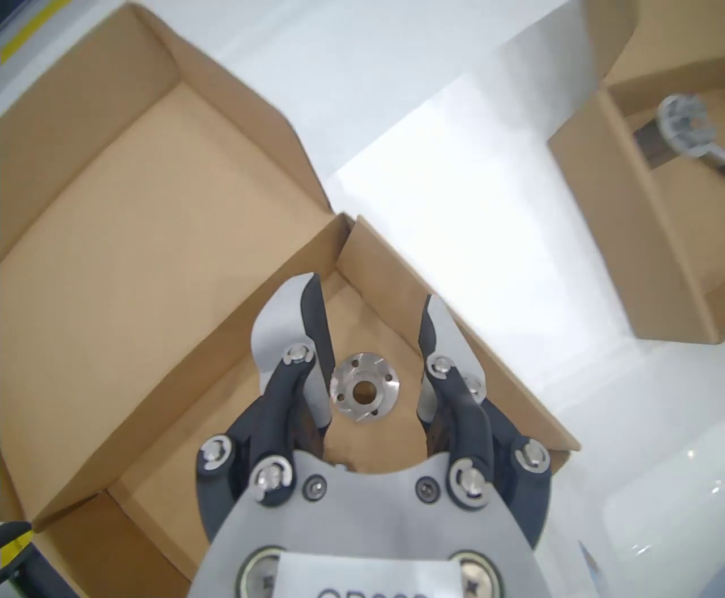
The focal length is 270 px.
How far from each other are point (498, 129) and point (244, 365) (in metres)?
0.311

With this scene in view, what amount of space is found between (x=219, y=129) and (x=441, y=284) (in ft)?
0.707

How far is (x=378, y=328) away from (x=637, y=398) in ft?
0.828

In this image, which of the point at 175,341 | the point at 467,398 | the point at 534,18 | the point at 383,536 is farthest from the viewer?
the point at 534,18

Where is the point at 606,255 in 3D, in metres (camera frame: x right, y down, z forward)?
(0.227, -0.042, 0.235)

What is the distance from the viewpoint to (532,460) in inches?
2.78

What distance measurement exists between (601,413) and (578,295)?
109 millimetres

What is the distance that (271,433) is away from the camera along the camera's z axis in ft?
0.233

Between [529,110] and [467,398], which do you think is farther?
[529,110]

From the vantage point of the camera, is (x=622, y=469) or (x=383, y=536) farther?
(x=622, y=469)

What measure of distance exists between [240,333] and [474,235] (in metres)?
0.209

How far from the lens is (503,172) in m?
0.241

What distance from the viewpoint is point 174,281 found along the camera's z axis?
177 mm

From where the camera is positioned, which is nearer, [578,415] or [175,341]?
[175,341]

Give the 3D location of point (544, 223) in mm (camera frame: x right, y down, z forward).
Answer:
(170, -71, 240)

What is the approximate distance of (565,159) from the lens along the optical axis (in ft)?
0.775

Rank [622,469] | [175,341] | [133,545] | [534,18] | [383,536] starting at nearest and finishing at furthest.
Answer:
[383,536] → [175,341] → [133,545] → [622,469] → [534,18]

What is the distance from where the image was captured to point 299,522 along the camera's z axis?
2.20 inches

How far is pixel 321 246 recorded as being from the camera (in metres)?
0.187

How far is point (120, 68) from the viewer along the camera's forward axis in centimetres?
18.0

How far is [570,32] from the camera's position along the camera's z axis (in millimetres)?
250

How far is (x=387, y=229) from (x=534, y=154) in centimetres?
15.6

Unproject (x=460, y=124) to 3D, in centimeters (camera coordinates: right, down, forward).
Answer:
(9.4, -16.1, 24.1)
